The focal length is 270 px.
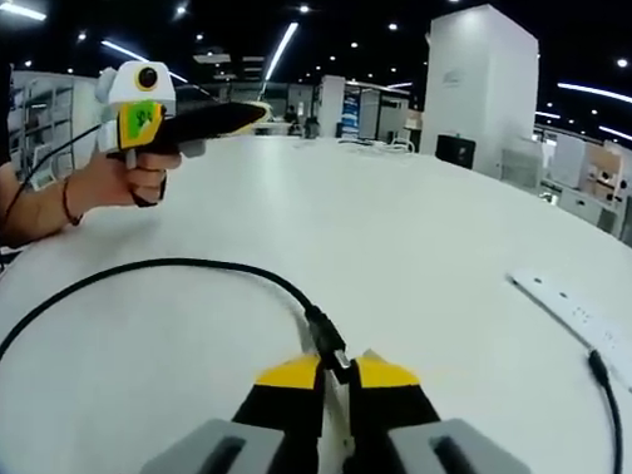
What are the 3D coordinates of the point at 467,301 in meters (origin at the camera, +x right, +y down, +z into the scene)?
(0.119, 0.052, 0.181)

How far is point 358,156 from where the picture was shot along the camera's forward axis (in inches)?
34.77

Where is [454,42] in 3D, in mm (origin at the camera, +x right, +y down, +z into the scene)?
(1484, -2155, 2018)

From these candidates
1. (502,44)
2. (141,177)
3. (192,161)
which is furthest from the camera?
(502,44)

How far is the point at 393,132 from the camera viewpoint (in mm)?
5104

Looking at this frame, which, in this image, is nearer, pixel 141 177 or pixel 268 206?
pixel 141 177

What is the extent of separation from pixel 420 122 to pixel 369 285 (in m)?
3.556

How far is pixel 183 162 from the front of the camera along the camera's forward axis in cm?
65.5

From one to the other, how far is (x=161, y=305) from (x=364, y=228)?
0.227 metres

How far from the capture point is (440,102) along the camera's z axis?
96.59 inches

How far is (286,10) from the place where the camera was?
275.3 centimetres

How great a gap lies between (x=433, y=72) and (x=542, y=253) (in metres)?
3.162

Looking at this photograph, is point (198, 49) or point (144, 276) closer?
point (144, 276)

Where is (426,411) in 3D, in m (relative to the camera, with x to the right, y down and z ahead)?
(0.031, 0.052, 0.060)

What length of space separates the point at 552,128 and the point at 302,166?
602.9cm

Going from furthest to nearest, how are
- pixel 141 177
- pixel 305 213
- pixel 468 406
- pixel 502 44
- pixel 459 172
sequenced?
pixel 502 44
pixel 459 172
pixel 305 213
pixel 141 177
pixel 468 406

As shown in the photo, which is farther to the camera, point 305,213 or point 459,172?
point 459,172

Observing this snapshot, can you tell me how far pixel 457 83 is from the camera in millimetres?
2159

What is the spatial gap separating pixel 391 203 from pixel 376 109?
5.467 meters

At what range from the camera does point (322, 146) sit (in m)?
1.077

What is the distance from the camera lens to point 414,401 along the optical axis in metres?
0.066

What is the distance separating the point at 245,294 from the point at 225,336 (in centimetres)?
4.3

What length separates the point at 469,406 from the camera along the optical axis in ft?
0.322
